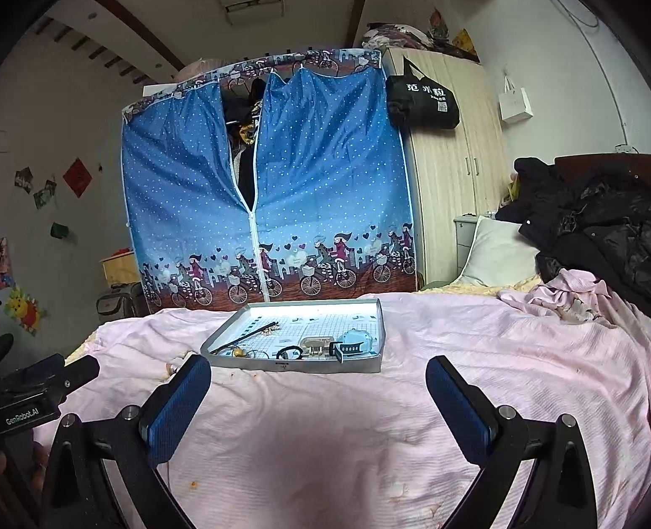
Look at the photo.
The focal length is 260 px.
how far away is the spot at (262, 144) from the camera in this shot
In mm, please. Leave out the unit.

1105

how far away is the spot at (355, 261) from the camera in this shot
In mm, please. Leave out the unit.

1223

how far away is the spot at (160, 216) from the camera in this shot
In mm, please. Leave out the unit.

1147

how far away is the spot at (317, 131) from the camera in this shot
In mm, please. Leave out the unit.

1119

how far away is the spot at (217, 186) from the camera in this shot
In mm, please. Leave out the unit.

1138

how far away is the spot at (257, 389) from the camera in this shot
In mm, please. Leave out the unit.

368

